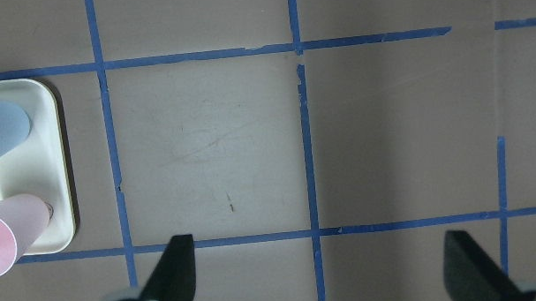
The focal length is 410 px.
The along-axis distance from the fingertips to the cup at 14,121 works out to 0.31 m.
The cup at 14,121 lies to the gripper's left.
